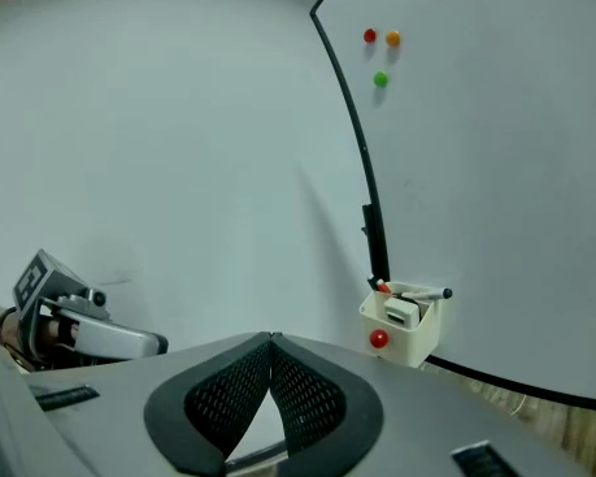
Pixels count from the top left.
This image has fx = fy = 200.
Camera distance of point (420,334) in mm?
The distance between the lens and point (420,334) is 264 mm.
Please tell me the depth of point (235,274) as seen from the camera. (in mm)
Seen from the camera, point (235,274) lies at a depth of 683 mm.
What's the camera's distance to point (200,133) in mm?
The distance from the camera to point (200,133) is 621 mm.
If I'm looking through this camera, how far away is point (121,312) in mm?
Point (121,312) sits 472 mm from the camera.
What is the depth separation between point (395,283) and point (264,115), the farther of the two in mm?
The extra depth of point (264,115) over point (395,283) is 372 mm.
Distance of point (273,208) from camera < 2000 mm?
Yes.
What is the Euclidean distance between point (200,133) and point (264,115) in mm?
The straight-line distance between point (200,133) and point (264,115) is 296 mm.
